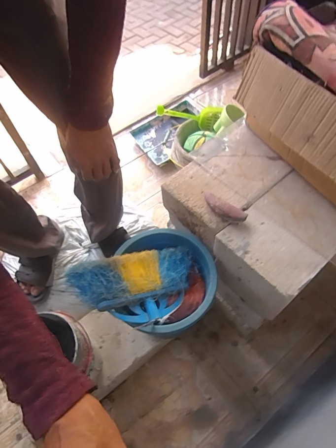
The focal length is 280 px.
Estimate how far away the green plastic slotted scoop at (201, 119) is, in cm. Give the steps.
Edges: (156, 112), (221, 114)
Real size ≈ 24.9 cm
Size in pixels = sqrt((221 - 156)^2 + (114 - 112)^2) = 65 px
Distance = focal length * real size / size in pixels = 280 * 24.9 / 65 = 107.3 cm
